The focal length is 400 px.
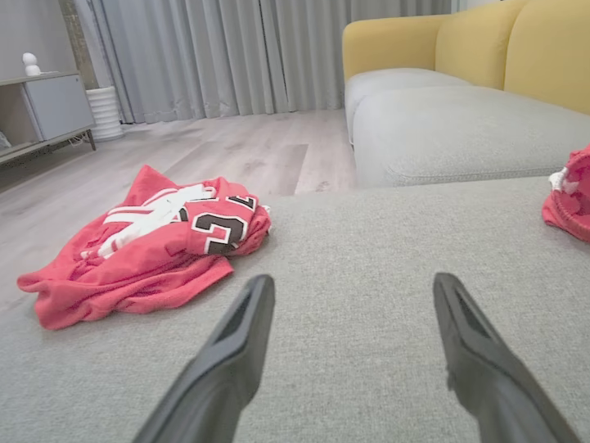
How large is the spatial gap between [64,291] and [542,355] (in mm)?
315

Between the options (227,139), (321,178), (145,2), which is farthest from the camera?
(145,2)

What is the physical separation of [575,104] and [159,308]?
3.960 feet

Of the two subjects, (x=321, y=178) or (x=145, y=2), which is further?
(x=145, y=2)

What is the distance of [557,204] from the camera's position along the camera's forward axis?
292 millimetres

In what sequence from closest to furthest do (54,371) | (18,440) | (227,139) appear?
(18,440), (54,371), (227,139)

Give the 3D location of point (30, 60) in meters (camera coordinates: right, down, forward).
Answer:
(-1.619, -0.991, 2.748)

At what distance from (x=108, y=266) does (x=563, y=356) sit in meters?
0.31

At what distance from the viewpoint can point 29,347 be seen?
29.8cm

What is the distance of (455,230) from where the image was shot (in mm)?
336

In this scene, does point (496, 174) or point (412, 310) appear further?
point (496, 174)

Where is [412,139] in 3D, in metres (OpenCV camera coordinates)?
(0.238, -0.167, 0.804)

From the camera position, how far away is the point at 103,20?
12.281 ft

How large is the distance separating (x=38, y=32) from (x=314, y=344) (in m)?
3.57

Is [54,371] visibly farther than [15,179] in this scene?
No

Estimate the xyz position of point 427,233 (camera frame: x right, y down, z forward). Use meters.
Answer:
(0.116, 0.010, 0.338)

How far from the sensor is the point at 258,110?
12.756ft

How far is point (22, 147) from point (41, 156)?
0.63 metres

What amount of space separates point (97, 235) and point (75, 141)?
325.5cm

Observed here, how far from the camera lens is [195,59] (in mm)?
3790

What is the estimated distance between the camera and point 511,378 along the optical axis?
0.217 feet

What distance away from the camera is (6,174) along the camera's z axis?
261.5 centimetres

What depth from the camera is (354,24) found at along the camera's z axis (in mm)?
2798
